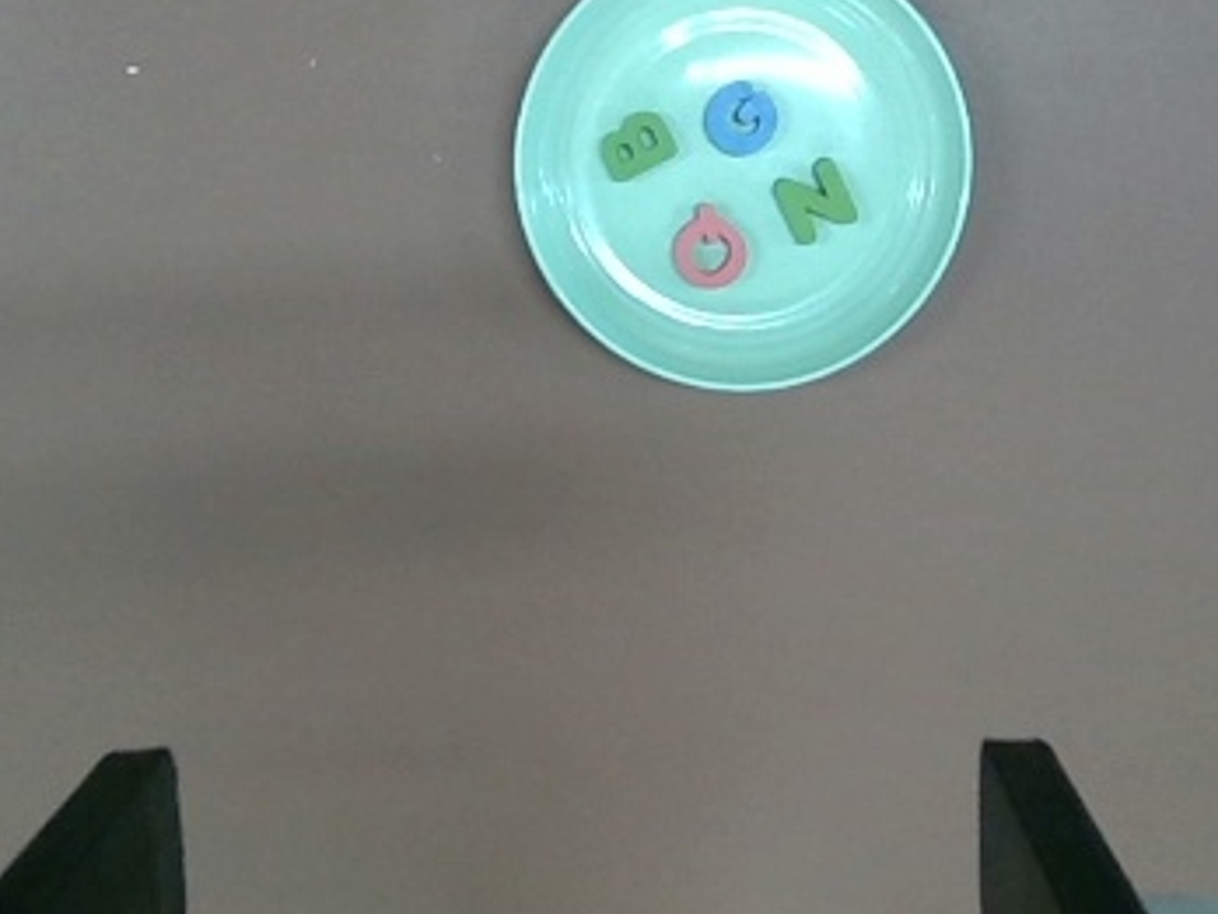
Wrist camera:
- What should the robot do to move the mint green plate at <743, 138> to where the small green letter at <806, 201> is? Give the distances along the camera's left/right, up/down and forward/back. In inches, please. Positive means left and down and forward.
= [-1.1, +1.1, +0.1]
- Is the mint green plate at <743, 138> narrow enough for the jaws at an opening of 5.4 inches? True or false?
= false
